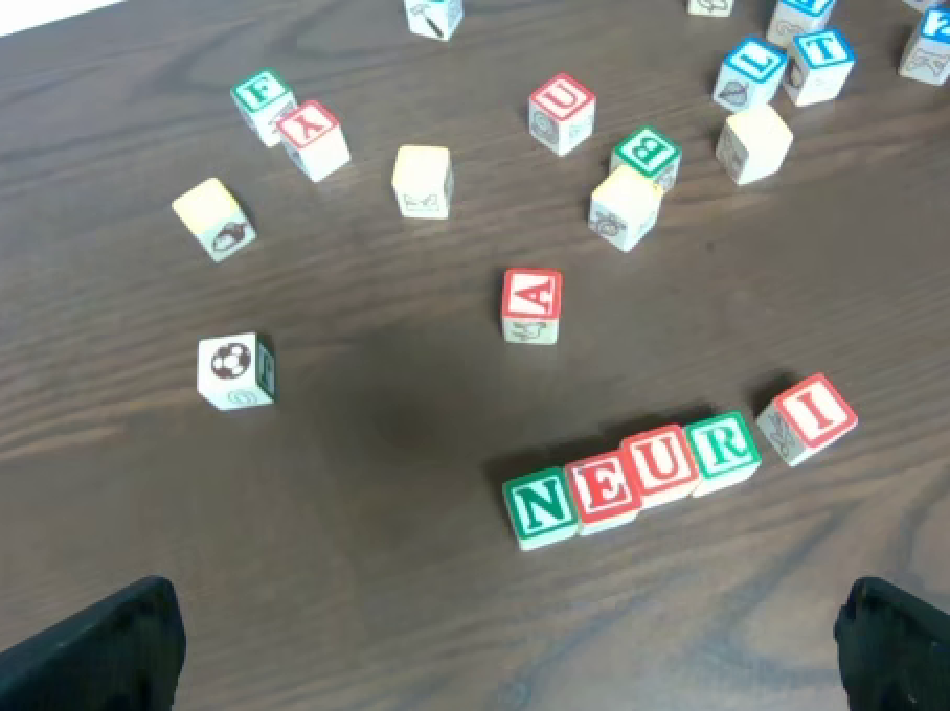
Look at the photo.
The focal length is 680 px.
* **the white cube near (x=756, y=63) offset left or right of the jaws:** Right by 6.1 inches
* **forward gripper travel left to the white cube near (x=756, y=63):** 15.2 inches
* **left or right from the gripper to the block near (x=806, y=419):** Right
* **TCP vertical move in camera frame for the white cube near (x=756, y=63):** Up
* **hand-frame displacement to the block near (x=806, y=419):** Right by 5.7 inches / down by 3.5 inches / forward by 8.3 inches
